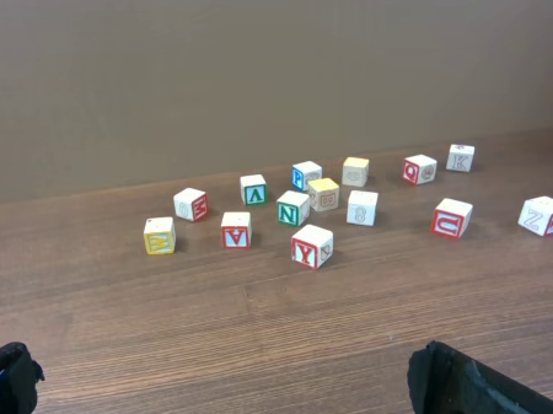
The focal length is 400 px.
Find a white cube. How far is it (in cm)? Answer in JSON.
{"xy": [546, 214], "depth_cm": 40.9}
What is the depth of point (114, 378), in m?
0.302
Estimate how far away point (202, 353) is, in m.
0.319
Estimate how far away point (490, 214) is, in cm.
46.4
